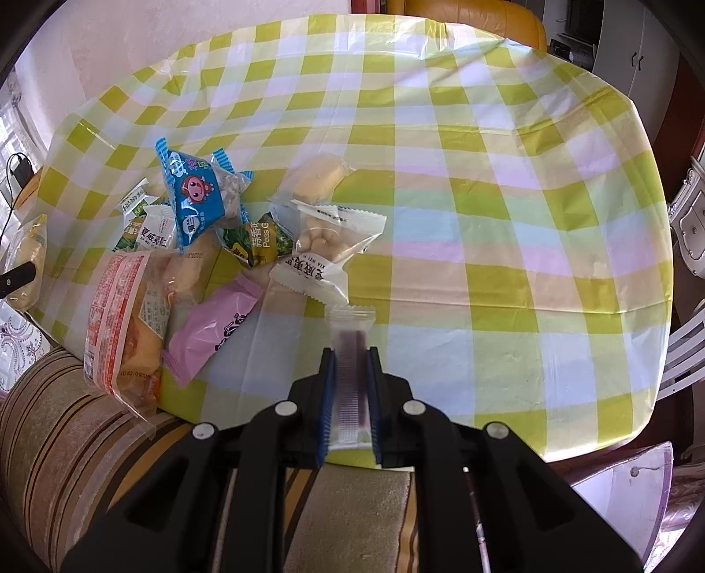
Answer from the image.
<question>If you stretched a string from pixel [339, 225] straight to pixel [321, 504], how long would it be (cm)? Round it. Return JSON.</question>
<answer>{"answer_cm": 16}</answer>
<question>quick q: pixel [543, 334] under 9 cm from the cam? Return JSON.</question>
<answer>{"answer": false}</answer>
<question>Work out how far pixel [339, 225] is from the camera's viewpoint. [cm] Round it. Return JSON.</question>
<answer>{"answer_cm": 17}</answer>
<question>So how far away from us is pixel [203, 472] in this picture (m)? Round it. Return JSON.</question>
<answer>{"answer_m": 0.05}</answer>
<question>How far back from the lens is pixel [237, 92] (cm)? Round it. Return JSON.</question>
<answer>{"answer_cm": 38}</answer>
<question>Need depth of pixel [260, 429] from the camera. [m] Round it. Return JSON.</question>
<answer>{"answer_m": 0.07}</answer>
